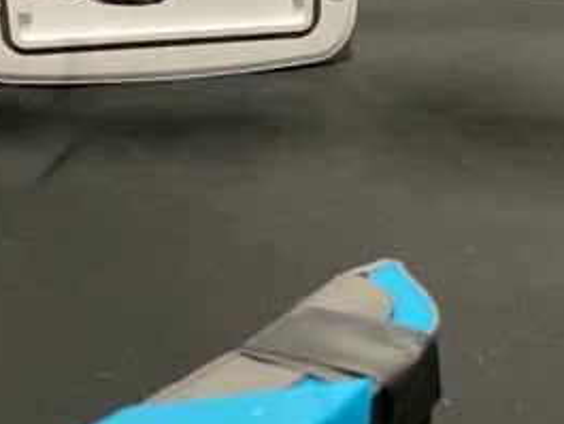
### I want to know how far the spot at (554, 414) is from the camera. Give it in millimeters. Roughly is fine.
338 mm.

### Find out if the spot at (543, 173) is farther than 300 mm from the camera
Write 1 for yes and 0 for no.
1

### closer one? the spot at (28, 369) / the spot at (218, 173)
The spot at (28, 369).

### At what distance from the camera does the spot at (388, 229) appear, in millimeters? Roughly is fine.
454 mm.

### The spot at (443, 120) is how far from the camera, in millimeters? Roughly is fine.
572 mm.

